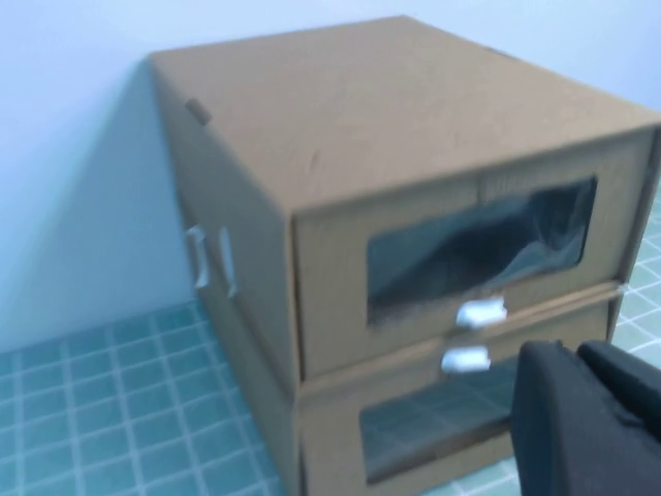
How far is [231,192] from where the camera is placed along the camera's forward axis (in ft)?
1.456

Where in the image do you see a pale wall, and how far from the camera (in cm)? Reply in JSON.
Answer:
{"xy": [72, 156], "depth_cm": 62.8}

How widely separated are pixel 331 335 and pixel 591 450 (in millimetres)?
326

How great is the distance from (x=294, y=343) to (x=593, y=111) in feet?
0.877

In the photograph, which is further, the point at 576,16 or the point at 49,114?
the point at 576,16

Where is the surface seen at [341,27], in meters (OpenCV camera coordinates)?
(0.019, -0.254, 0.695)

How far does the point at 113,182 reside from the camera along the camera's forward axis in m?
0.656

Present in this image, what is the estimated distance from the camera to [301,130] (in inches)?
17.89

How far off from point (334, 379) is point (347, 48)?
1.175 ft

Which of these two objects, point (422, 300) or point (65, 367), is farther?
point (65, 367)

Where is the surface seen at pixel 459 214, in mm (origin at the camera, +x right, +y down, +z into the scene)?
(87, -27, 402)

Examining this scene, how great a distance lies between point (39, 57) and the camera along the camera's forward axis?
57.5cm

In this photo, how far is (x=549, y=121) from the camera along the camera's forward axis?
1.436ft

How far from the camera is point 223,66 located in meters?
0.592

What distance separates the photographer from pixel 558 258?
459mm

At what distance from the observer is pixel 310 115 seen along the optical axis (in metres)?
0.481

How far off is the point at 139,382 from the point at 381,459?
0.931 feet

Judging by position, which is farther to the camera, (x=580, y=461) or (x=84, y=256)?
(x=84, y=256)
